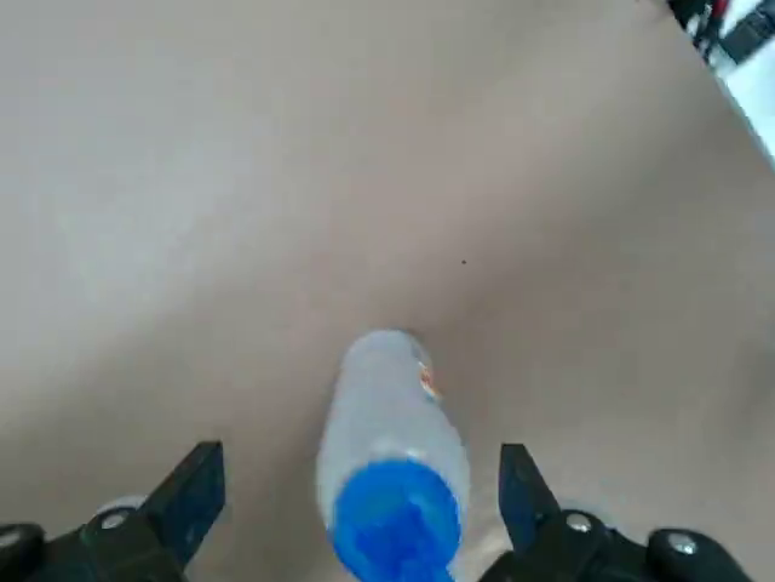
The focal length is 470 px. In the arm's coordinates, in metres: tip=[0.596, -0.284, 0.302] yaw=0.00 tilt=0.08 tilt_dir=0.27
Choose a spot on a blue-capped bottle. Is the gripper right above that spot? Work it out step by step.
Blue-capped bottle: pixel (394, 473)
Spot straight below the gripper: (362, 317)
Error right in the image ≈ 0.013 m
Error up in the image ≈ -0.031 m
Image right, in the arm's axes = (cos(yaw), sin(yaw)) = (cos(0.00), sin(0.00)) = (1.000, 0.000)
Image up, in the arm's axes = (-sin(yaw), cos(yaw)) = (0.000, 1.000)
Move = error right × image right + error up × image up = 0.013 × (1.000, 0.000) + (-0.031) × (0.000, 1.000) = (0.013, -0.031) m
New position = tip + move = (0.596, -0.284) + (0.013, -0.031) = (0.609, -0.315) m
Length of the move = √(0.013² + (-0.031)²) = 0.034 m
Lined up (within 0.02 m)? 0.034 ≥ 0.02, so no
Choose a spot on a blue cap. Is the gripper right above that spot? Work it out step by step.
Blue cap: pixel (394, 532)
Spot straight below the gripper: (362, 317)
Error right in the image ≈ 0.011 m
Error up in the image ≈ -0.046 m
Image right, in the arm's axes = (cos(yaw), sin(yaw)) = (cos(0.00), sin(0.00)) = (1.000, 0.000)
Image up, in the arm's axes = (-sin(yaw), cos(yaw)) = (0.000, 1.000)
Move = error right × image right + error up × image up = 0.011 × (1.000, 0.000) + (-0.046) × (0.000, 1.000) = (0.011, -0.046) m
New position = tip + move = (0.596, -0.284) + (0.011, -0.046) = (0.607, -0.330) m
Length of the move = √(0.011² + (-0.046)²) = 0.047 m
Lined up (within 0.02 m)? 0.047 ≥ 0.02, so no
